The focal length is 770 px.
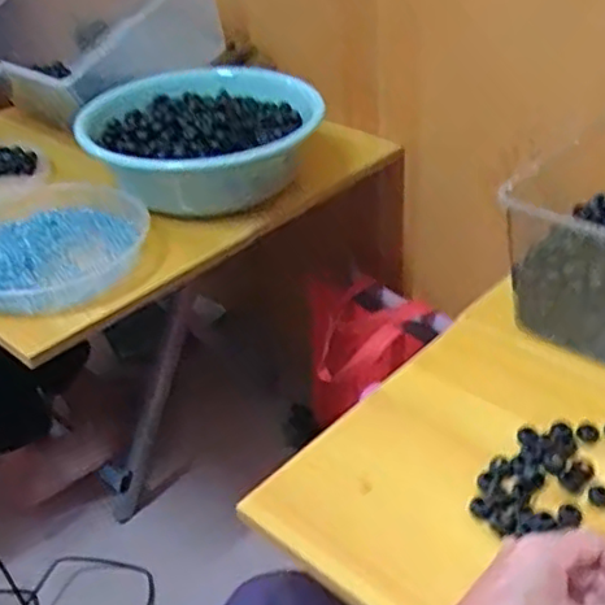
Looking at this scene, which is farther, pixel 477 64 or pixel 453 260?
pixel 453 260

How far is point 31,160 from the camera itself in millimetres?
1038

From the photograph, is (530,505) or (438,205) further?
(438,205)

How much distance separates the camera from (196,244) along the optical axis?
0.870 m

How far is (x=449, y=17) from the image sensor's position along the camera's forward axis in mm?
957

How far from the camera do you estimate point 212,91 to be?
100.6 cm

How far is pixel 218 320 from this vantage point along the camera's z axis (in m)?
1.445

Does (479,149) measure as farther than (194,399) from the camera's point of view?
No

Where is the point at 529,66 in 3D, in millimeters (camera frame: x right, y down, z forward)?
(284, -295, 959)

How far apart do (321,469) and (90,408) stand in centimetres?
75.7

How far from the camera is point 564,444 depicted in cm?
59.0

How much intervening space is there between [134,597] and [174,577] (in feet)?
0.194

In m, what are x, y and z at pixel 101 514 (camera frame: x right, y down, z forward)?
(-0.306, 0.324, 1.170)

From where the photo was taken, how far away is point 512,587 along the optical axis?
1.435 ft

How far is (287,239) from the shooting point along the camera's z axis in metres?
1.379

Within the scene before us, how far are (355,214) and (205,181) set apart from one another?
20.61 inches

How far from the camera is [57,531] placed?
1.160 meters

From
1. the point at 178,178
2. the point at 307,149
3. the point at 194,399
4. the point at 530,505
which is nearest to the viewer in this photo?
the point at 530,505

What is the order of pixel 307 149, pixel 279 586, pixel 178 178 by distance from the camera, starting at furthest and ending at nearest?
pixel 307 149 > pixel 178 178 > pixel 279 586

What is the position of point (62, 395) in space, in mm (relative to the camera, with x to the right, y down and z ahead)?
(-386, 150, 1243)

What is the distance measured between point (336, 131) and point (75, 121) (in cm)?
33.3

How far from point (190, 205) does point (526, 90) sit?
45.3cm

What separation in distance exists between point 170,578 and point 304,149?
0.614 m
